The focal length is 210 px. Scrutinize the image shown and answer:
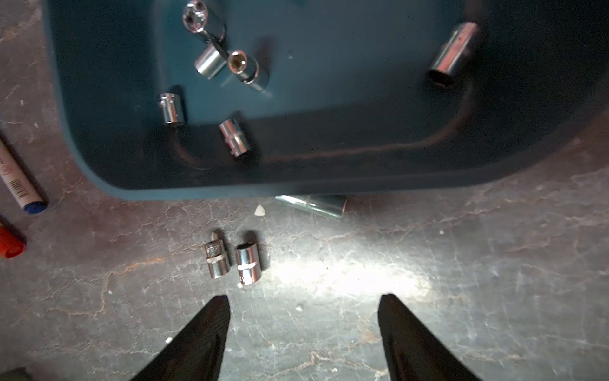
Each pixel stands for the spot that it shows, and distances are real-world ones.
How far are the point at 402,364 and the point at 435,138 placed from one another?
0.354ft

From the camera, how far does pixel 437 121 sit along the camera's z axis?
4.98 inches

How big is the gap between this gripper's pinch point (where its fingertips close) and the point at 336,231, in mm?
68

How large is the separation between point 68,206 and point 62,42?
18.1 centimetres

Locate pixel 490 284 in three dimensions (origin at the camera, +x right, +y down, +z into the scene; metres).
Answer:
(0.119, 0.056, 0.133)

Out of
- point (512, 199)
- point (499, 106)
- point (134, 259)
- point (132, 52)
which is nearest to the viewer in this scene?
point (499, 106)

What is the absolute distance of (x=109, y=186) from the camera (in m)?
0.117

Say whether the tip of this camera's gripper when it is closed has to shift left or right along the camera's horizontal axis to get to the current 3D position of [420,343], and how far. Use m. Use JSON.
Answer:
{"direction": "right", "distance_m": 0.037}

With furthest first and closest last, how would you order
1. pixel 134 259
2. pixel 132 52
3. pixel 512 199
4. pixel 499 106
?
pixel 134 259
pixel 132 52
pixel 512 199
pixel 499 106

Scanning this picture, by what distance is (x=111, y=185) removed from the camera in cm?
11.7

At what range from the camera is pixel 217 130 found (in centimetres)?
16.7

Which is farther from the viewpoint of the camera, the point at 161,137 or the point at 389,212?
the point at 161,137

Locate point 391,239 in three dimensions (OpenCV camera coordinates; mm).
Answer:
(63, 33, 145)

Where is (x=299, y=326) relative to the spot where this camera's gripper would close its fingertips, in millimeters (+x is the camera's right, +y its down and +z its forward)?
(-1, 53, 75)

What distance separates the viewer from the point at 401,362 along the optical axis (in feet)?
0.264

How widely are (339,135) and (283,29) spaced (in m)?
0.078

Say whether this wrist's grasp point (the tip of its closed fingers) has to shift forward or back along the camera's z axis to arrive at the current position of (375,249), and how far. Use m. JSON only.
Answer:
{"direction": "forward", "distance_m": 0.054}

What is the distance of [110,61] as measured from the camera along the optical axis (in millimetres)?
142

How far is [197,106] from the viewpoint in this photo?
170 mm

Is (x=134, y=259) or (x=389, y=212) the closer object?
(x=389, y=212)

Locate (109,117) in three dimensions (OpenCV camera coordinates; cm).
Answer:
(-12.5, -4.2, 14.0)

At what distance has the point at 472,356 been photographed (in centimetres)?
14.0

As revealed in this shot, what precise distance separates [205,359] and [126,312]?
20.8 cm

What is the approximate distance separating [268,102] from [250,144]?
0.032 metres

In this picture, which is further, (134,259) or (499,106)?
(134,259)

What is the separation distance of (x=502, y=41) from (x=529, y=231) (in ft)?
0.327

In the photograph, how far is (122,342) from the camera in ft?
0.739
